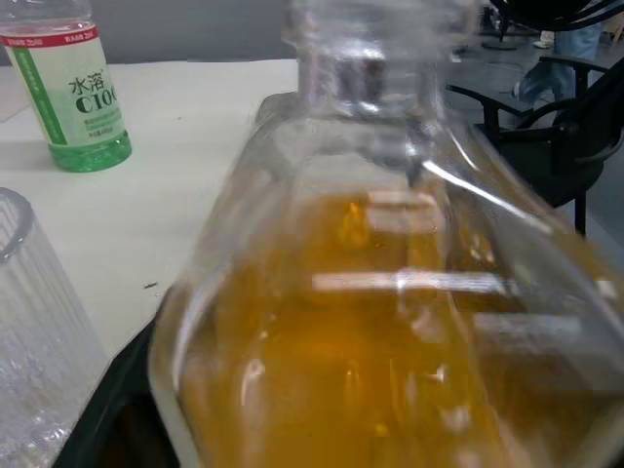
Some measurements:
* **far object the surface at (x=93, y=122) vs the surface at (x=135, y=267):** surface at (x=93, y=122)
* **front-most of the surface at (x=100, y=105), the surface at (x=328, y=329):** surface at (x=328, y=329)
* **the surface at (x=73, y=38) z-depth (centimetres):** 27
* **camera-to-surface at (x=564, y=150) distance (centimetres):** 86
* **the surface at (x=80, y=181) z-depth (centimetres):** 30
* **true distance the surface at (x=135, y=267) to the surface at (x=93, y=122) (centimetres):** 15
